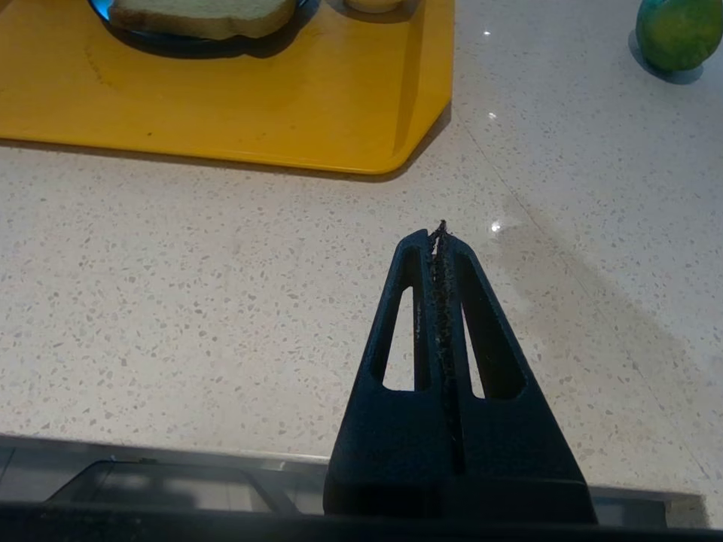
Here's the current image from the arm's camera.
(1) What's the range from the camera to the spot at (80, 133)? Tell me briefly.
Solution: Approximately 365 mm.
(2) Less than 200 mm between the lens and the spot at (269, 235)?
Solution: No
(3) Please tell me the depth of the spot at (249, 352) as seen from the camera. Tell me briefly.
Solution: Looks like 279 mm.
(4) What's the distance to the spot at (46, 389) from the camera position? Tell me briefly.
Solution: Around 267 mm.
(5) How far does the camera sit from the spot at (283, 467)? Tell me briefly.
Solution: Approximately 253 mm.
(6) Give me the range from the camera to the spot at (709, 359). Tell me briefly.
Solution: Roughly 277 mm.
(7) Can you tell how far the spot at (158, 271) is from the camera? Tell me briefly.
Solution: I'd estimate 306 mm.
